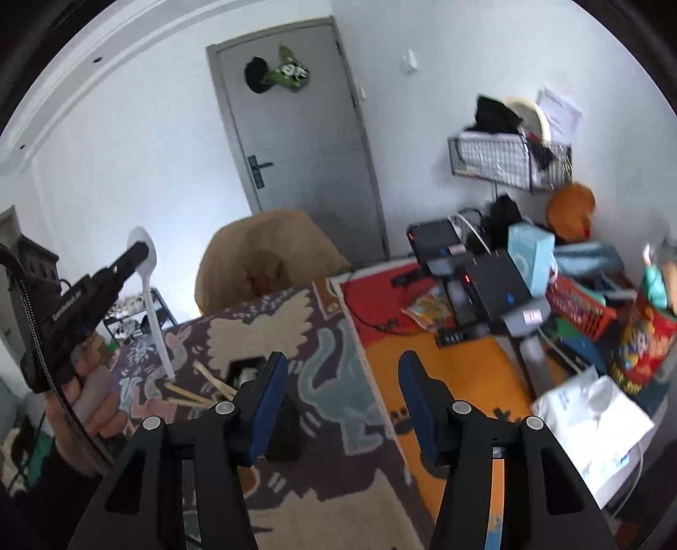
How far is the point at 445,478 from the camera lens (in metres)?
0.207

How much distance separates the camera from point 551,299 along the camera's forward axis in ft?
1.140

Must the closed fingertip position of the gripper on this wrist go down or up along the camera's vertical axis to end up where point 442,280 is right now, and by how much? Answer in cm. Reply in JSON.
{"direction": "up", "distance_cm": 5.3}

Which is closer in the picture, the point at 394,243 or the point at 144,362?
the point at 144,362

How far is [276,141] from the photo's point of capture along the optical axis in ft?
4.540

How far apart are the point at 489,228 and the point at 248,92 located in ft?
5.186

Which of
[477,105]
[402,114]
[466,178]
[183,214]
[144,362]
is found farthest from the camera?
[183,214]

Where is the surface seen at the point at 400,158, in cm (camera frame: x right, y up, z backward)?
(27.6, 63.4, -111.1)

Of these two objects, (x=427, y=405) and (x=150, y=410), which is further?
(x=150, y=410)

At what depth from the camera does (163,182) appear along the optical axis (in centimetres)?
133.0

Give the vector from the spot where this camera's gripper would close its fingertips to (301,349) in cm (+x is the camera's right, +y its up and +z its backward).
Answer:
(-7.1, -6.2, -30.0)

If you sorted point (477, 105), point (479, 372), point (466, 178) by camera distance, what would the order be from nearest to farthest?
point (479, 372), point (477, 105), point (466, 178)

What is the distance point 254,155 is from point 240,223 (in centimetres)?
91.3

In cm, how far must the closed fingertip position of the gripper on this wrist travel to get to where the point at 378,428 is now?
19.4

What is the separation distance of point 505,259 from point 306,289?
1.394ft

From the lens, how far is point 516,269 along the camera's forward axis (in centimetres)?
28.6

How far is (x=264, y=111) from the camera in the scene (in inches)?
49.74

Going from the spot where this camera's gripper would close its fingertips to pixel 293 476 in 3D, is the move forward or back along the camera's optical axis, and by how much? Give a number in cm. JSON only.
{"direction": "forward", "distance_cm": 11.3}

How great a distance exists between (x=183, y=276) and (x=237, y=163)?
36.11 inches

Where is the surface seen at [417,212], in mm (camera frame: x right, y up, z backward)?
(354, 371, -1158)

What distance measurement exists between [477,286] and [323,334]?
268mm

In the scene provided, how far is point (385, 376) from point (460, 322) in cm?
13.7

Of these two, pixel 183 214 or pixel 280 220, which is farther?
pixel 183 214

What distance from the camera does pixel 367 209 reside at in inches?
68.20

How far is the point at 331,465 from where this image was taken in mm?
248

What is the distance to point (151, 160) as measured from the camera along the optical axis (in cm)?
122.8

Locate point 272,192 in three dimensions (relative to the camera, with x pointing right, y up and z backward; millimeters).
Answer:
(-448, 631, -1546)
